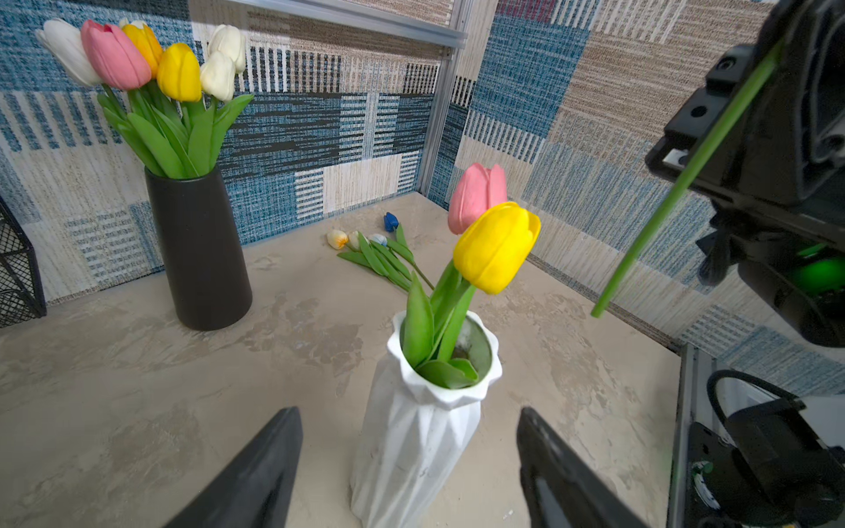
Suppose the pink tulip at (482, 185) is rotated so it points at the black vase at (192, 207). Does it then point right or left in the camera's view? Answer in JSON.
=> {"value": "left"}
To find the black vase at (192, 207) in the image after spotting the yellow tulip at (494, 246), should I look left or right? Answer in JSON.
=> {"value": "left"}
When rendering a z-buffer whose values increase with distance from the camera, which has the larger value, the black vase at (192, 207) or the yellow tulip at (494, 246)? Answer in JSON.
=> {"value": "the black vase"}
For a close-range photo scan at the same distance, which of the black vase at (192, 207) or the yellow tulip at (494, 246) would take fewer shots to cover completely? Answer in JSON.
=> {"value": "the yellow tulip"}
